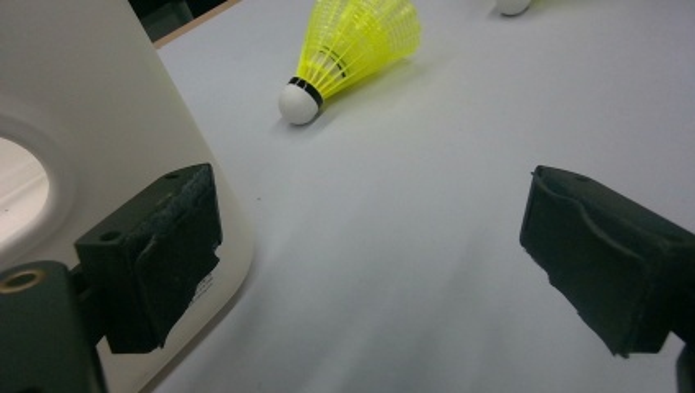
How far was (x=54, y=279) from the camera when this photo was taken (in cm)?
6.0

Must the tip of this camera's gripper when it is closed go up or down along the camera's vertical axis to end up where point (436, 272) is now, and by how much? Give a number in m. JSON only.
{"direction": "down", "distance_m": 0.025}

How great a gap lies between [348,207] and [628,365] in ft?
0.40

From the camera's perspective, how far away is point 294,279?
15.8cm

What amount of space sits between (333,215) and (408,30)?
0.508 ft

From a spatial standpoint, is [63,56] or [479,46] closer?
[63,56]

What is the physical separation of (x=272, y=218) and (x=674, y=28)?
29.1 cm

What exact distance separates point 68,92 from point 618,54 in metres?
0.29

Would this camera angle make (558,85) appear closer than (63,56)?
No

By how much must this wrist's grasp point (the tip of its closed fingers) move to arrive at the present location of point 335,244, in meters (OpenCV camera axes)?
(-0.016, 0.016, 0.054)

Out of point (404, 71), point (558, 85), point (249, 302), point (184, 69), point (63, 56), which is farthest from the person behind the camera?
point (184, 69)

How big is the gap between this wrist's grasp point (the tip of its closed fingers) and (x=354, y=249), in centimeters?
5.4

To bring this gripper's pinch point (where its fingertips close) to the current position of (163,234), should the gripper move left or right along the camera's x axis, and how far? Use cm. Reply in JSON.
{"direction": "left", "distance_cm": 4.8}

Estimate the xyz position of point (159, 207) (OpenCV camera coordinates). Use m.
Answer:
(-0.039, 0.002, 0.073)

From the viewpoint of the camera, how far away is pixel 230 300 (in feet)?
0.51

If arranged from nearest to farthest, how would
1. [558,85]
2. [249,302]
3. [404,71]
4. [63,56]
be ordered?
[63,56] < [249,302] < [558,85] < [404,71]

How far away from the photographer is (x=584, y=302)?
0.07 meters

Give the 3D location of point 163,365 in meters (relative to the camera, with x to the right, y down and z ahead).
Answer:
(-0.071, 0.067, 0.138)

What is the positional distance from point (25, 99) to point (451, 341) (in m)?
0.14

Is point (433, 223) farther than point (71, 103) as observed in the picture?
Yes

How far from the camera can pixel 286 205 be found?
0.19m

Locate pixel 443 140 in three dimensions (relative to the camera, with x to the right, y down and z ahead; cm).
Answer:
(5.6, -3.2, 20.3)

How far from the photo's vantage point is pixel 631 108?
0.627 feet

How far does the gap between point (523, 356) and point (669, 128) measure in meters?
0.15

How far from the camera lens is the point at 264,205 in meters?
0.19

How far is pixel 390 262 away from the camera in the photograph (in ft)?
0.51

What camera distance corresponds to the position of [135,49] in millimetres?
100
